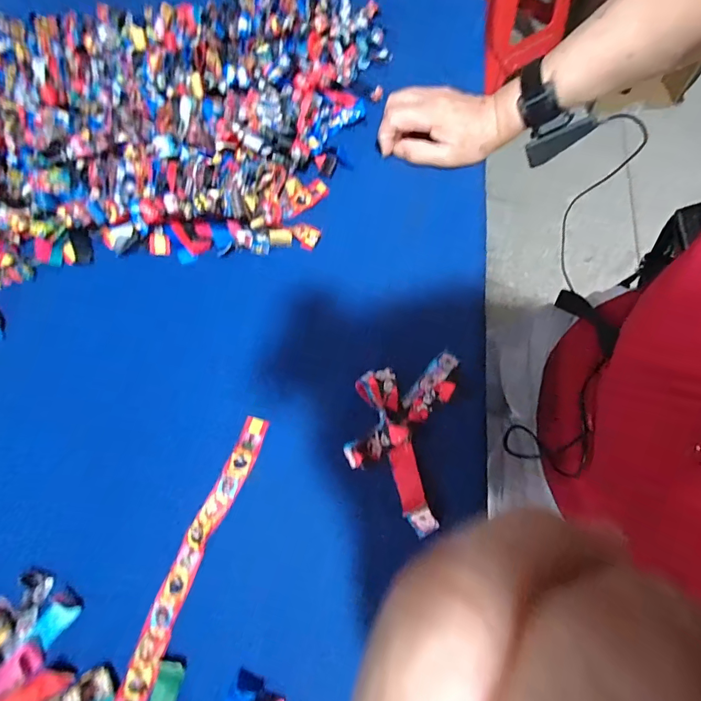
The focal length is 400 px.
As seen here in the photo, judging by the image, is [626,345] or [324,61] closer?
[626,345]

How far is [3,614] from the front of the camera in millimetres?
323

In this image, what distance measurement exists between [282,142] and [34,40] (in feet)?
1.489

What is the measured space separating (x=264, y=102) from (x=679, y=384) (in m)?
0.521

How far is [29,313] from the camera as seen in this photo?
451mm

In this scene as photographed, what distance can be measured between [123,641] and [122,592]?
0.034 metres

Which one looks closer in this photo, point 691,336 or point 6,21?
point 691,336

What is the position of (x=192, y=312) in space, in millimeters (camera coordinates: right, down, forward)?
(-179, -43, 454)

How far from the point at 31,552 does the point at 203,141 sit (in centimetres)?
46.1

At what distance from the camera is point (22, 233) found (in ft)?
1.558

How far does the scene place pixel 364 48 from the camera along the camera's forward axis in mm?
557

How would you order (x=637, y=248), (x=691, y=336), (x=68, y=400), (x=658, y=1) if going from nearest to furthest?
(x=691, y=336), (x=658, y=1), (x=68, y=400), (x=637, y=248)

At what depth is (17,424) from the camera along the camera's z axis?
411 mm

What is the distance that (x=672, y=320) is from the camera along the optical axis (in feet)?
0.870

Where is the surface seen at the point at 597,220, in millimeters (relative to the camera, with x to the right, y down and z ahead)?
(771, -407, 1254)

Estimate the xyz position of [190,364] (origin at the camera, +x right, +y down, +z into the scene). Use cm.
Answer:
(-17.7, 1.5, 44.4)

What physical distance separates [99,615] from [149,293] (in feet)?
1.014

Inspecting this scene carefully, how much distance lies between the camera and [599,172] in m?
1.181

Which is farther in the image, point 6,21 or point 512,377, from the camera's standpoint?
point 6,21

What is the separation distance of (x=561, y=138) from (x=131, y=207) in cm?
47.7

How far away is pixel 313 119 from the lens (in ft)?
1.632

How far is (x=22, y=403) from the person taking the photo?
0.421 m

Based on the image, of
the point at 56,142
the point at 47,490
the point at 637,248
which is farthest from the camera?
the point at 637,248
